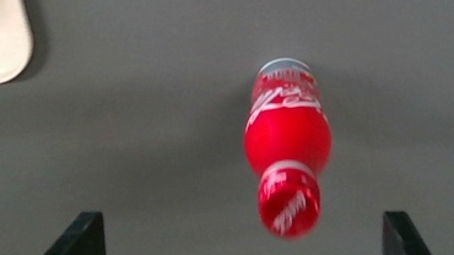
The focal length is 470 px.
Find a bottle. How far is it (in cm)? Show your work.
Location: (288, 131)
Opposite edges: (244, 148), (329, 148)
Apparent span = 329 - 244 = 85 px
Actual span ≈ 4.2 cm
Depth = focal length * actual span / apparent span = 470 * 4.2 / 85 = 23.2 cm
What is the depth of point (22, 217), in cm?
39.4
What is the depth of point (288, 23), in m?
0.36
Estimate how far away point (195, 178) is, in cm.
38.6
